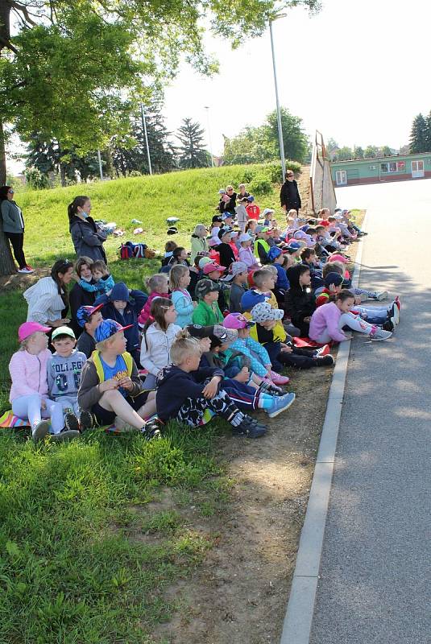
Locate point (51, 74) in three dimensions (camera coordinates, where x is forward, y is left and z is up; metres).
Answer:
(12.43, 3.35, 5.05)

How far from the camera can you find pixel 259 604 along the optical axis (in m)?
3.62

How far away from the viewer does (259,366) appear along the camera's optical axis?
7.04 metres

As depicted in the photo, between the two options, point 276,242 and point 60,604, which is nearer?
point 60,604

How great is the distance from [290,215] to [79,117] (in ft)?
26.5

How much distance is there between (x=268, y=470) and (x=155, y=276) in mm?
3559

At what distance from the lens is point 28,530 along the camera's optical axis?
4379 millimetres

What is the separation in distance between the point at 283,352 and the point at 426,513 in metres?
4.10

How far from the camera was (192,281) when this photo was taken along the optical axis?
10.9m

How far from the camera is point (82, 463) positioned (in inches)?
206

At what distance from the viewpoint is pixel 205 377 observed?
6.24 meters

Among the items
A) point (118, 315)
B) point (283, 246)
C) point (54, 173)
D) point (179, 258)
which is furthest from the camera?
point (54, 173)

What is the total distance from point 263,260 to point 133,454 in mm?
8480

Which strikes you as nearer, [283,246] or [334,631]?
[334,631]

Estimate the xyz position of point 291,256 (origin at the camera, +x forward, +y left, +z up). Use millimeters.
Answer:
(11961, -1485, 1287)

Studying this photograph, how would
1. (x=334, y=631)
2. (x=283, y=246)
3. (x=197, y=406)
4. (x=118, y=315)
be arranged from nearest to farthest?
(x=334, y=631)
(x=197, y=406)
(x=118, y=315)
(x=283, y=246)

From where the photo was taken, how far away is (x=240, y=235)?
1379 cm

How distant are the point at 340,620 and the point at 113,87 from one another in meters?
13.1

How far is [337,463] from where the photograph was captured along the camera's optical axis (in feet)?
17.2

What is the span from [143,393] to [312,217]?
19.2 m

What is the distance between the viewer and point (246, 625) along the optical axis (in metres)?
3.46

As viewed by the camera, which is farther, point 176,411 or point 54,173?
point 54,173

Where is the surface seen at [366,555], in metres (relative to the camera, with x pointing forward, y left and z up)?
(3.92, -0.97, -1.50)
